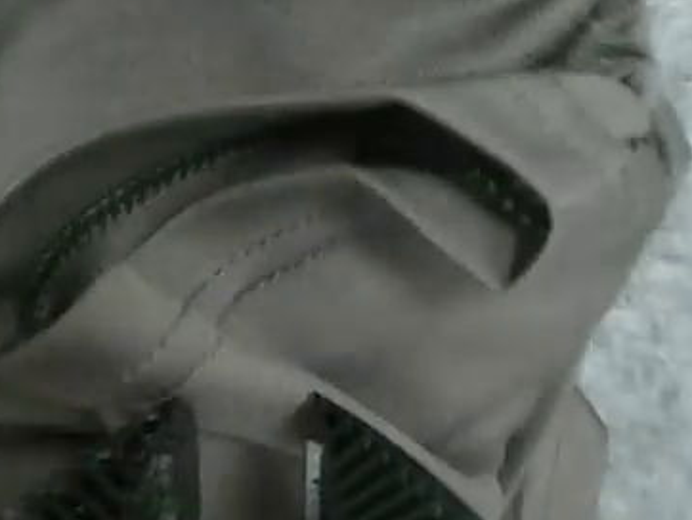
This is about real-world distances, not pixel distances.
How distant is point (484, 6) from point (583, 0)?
0.050 ft

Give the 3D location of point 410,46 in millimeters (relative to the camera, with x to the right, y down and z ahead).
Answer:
(10, -33, 139)

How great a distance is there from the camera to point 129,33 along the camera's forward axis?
0.14m

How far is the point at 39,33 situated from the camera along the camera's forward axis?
135 millimetres

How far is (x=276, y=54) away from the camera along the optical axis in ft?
0.45

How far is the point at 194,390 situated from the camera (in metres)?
0.13

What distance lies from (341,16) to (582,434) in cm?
9.1

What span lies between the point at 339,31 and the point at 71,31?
42mm

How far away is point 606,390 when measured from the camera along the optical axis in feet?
0.58

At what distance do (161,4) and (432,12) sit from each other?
0.138ft

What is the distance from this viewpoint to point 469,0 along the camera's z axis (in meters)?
0.14

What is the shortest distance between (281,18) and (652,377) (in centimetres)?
10.1

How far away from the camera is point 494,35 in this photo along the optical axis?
0.460 ft

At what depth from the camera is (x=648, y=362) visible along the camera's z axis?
0.18 m

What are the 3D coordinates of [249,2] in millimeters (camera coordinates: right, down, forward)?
(-15, -40, 137)

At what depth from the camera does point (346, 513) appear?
107 mm

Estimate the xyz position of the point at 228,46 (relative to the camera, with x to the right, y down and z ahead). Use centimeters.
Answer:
(-1.8, -3.3, 13.7)
